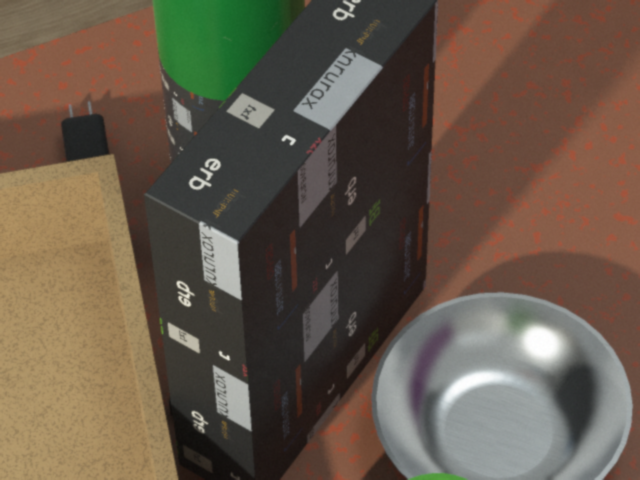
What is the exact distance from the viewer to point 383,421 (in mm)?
1347

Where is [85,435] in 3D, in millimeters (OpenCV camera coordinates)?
(-141, 118, 1377)

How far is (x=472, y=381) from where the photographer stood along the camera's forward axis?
54.89 inches

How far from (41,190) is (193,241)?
27.8cm

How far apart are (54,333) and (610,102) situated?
401 millimetres

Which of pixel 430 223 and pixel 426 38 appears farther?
pixel 430 223

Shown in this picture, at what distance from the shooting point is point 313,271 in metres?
1.241

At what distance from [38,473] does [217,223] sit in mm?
298

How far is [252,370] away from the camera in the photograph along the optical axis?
1230 mm

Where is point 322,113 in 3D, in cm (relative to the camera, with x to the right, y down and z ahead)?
(0.1, -6.5, 117.1)

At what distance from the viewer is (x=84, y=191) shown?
1414 mm

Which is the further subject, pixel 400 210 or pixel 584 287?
pixel 584 287

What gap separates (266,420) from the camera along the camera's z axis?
4.227 feet

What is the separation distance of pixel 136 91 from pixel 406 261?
25.9 centimetres

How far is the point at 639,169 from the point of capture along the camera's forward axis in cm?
149.0

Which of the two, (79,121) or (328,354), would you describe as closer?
(328,354)

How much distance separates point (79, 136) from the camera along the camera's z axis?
148.8 cm
